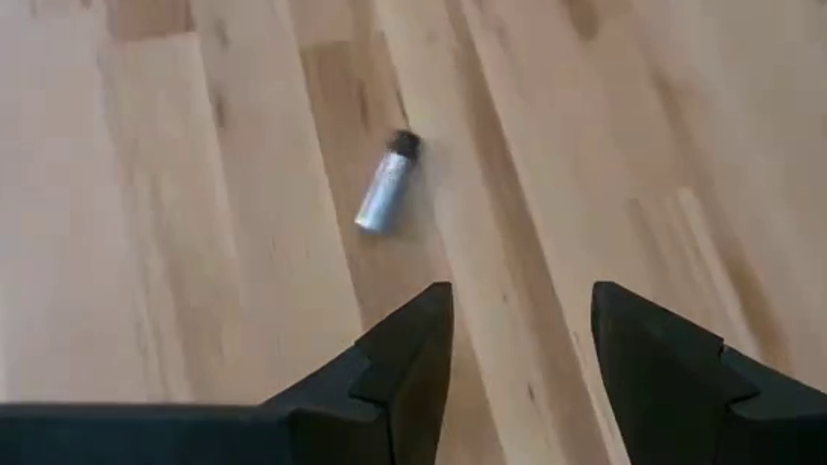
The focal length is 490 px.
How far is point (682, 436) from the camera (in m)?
0.07
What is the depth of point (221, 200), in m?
0.22
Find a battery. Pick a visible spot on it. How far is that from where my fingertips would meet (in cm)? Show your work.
Where the fingertips would meet: pixel (530, 306), depth ≈ 11.0 cm
Battery: pixel (388, 185), depth ≈ 22.6 cm
Ahead = object depth - fingertip depth = 22.6 - 11.0 = 11.6 cm
Right of the fingertips ≈ -5.4 cm
Down from the fingertips ≈ -3.5 cm
Distance = sqrt(ahead^2 + right^2 + down^2) = sqrt(11.6^2 + (-5.4)^2 + (-3.5)^2) = 13.3 cm
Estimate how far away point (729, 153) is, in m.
0.26
